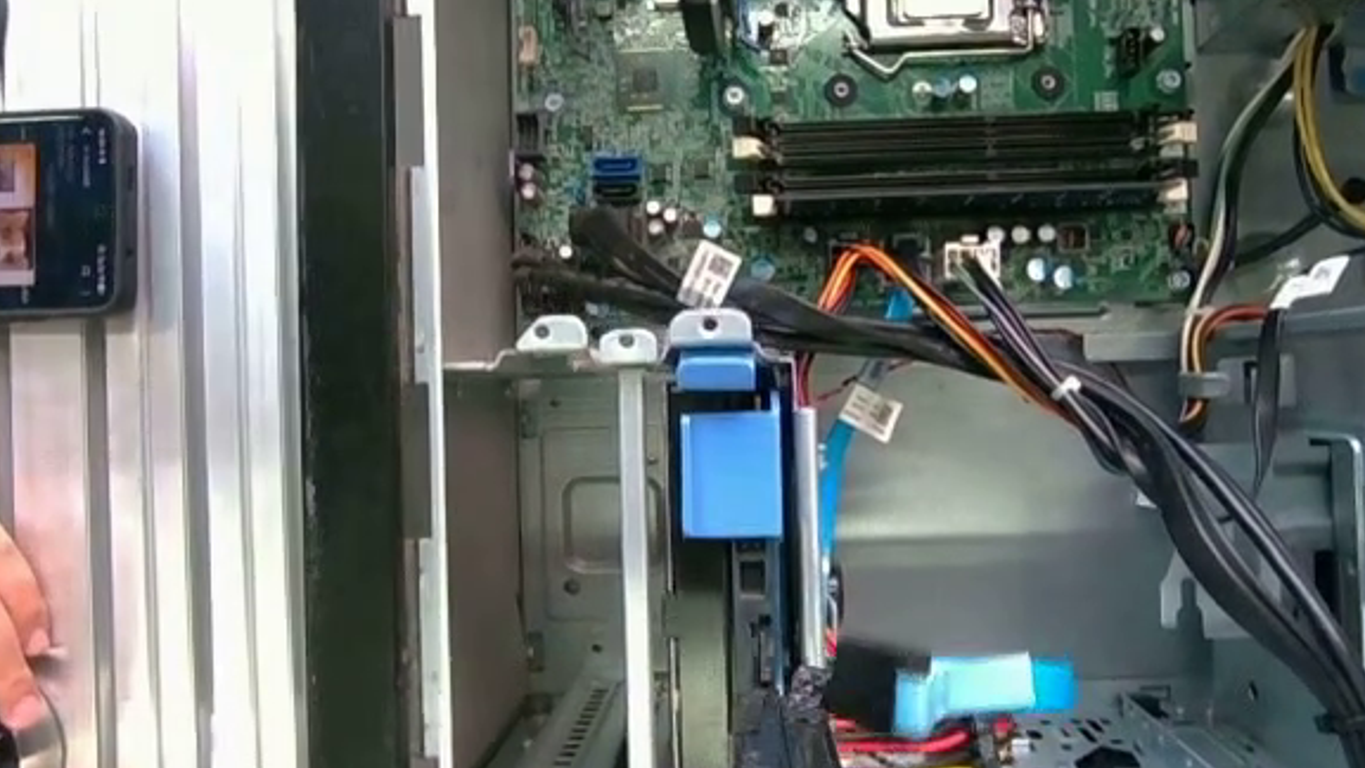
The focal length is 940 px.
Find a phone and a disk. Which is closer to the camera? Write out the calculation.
Phone: pixel (48, 212), depth: about 35.5 cm
Disk: pixel (728, 449), depth: about 19.8 cm
Comparison: 19.8 < 35.5
Answer: disk
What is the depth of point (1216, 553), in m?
0.232
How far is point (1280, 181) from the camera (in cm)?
34.1
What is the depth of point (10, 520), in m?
0.365
